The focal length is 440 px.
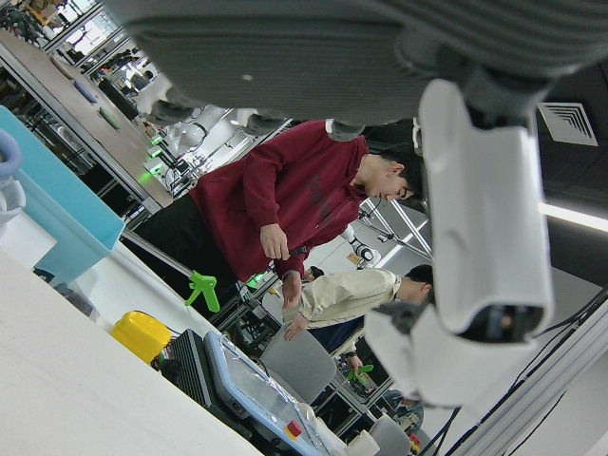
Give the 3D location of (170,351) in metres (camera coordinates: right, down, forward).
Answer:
(-0.274, 0.254, 0.891)

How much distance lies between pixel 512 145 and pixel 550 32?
0.018 m

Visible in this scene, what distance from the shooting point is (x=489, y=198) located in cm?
7.7

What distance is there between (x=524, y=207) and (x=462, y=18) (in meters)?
0.033

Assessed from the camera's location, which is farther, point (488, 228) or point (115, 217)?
point (115, 217)

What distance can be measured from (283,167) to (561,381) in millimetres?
1030

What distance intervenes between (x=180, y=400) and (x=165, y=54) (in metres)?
0.594

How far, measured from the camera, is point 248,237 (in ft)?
4.850

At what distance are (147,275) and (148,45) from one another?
1191 mm

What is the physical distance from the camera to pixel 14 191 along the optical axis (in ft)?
2.044

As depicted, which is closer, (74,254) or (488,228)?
(488,228)

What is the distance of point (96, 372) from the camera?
0.479 meters

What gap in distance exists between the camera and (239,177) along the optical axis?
146.4 cm

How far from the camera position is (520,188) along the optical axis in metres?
0.075

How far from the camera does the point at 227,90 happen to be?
0.096 metres

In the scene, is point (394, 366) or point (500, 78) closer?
point (500, 78)

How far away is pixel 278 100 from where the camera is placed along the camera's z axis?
0.099 m

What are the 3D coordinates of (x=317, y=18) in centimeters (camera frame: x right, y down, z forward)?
(0.2, -3.6, 7.6)

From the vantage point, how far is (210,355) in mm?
851

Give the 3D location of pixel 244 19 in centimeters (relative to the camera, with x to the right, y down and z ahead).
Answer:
(-1.1, -3.6, 7.7)

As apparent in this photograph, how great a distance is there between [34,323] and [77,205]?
19.25 inches

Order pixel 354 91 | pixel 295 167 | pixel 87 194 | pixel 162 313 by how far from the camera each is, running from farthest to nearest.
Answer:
pixel 295 167, pixel 162 313, pixel 87 194, pixel 354 91

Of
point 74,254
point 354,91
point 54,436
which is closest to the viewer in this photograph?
point 354,91
